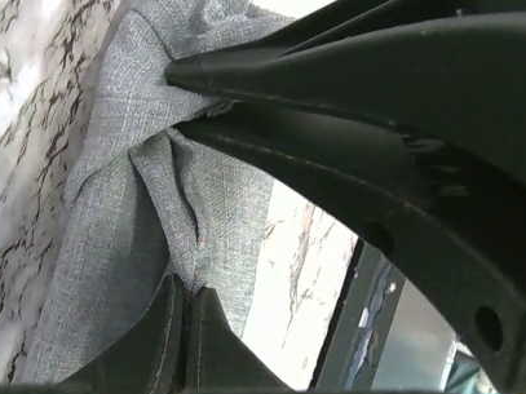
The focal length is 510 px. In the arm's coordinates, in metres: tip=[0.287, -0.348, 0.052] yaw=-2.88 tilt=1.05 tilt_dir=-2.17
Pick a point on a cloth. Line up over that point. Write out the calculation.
Cloth: at (157, 202)
Going straight down, the gripper lands at: (144, 281)
Gap right in the picture ≈ 0.000 m
Gap up in the picture ≈ 0.027 m
Picture right, in the arm's axes = (cos(yaw), sin(yaw)) = (cos(-2.88), sin(-2.88)) = (-0.966, -0.259)
Picture up, in the arm's axes = (-sin(yaw), cos(yaw)) = (0.259, -0.966)
Move = gap right × picture right + gap up × picture up = 0.000 × (-0.966, -0.259) + 0.027 × (0.259, -0.966) = (0.007, -0.026) m
New position = tip + move = (0.287, -0.348) + (0.007, -0.026) = (0.294, -0.374) m
Distance to move = √(0.007² + (-0.026)²) = 0.027 m
Lined up before moving (within 0.02 m)? 0.027 ≥ 0.02, so no
